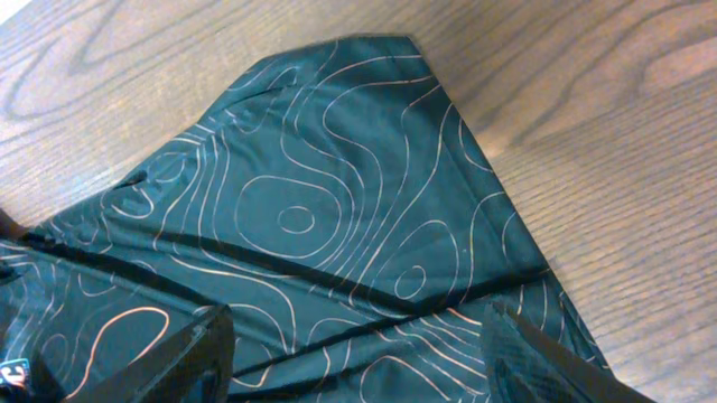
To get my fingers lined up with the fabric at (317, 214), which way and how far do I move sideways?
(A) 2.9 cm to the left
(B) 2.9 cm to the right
A
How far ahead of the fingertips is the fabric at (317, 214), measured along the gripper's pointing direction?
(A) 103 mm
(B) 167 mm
B
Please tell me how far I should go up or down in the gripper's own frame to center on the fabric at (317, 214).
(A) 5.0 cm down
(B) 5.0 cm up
A
